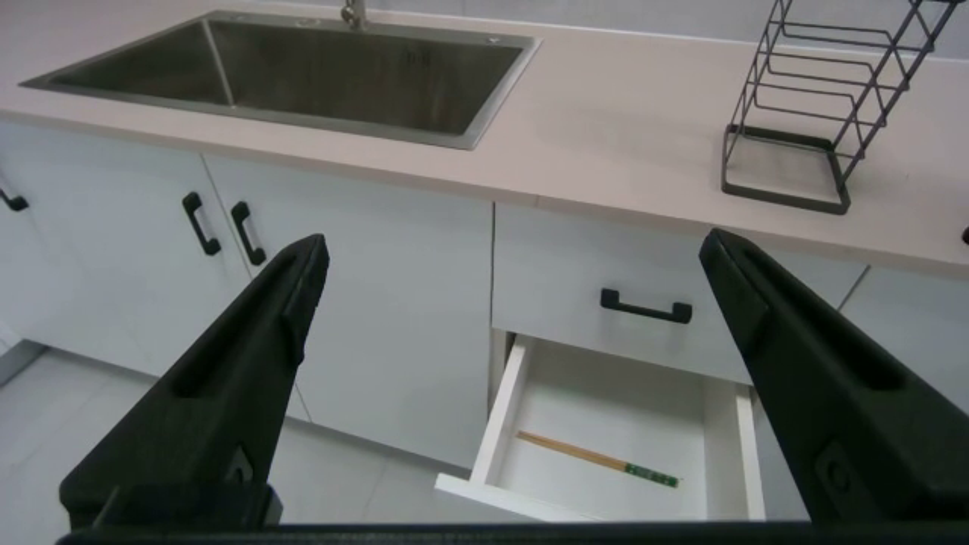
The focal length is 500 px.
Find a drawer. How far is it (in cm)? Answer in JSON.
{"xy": [660, 417], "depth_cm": 79.0}
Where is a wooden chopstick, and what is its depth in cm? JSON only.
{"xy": [610, 462], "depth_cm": 73.7}
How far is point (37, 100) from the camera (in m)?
0.69
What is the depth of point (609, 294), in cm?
58.5
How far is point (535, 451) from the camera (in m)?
0.74
